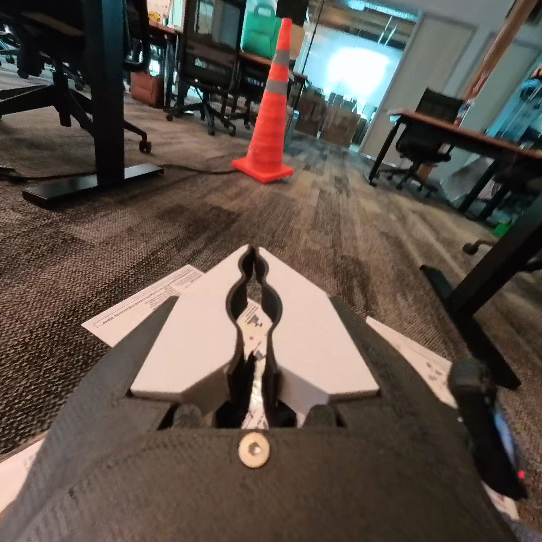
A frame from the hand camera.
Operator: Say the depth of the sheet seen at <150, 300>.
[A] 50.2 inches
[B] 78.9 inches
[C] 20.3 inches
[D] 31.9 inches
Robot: C
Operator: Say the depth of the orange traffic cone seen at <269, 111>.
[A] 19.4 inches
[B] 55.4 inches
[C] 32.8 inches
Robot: B
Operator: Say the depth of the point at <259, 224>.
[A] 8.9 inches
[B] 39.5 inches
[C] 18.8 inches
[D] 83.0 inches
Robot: B
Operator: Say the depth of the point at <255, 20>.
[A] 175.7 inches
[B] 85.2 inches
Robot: B
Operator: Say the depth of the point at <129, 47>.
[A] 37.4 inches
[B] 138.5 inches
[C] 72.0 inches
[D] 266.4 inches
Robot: A
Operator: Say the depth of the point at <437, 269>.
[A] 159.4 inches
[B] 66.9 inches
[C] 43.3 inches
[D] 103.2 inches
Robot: C
